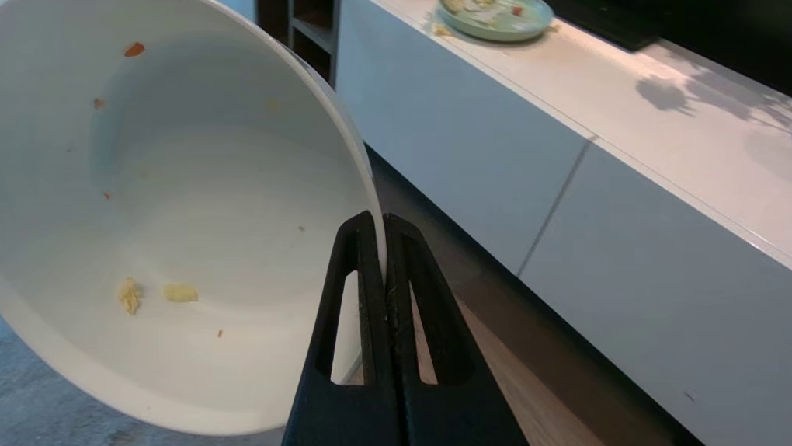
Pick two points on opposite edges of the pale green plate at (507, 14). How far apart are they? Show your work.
Physical span ~ 19.3 cm
Edges: (439, 2), (550, 22)
Apparent span = sqrt((550 - 439)**2 + (22 - 2)**2) = 113 px
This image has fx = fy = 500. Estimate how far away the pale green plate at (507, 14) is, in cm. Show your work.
Distance = focal length * physical span / apparent span = 500 * 19.3 / 113 = 85.4 cm
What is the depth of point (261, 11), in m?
1.32
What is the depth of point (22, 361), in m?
0.84
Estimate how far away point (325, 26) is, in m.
1.15
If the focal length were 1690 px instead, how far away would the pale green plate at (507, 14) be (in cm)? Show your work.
Distance = focal length * physical span / apparent span = 1690 * 19.3 / 113 = 288.6 cm
